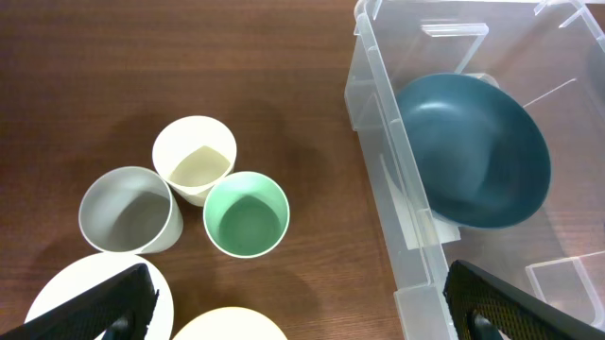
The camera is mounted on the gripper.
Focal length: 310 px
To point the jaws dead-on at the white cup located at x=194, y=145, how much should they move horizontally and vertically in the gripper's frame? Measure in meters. 0.119m to the left and 0.051m down
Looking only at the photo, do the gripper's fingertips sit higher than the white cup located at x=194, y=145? No
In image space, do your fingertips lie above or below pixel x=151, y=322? Above
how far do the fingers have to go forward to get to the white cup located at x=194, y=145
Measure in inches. Roughly 9.6in
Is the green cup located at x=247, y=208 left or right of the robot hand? Left
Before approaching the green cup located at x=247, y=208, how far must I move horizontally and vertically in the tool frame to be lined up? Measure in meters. 0.063m to the left and 0.121m down
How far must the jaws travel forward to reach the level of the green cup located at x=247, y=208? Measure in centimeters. Roughly 22.6cm
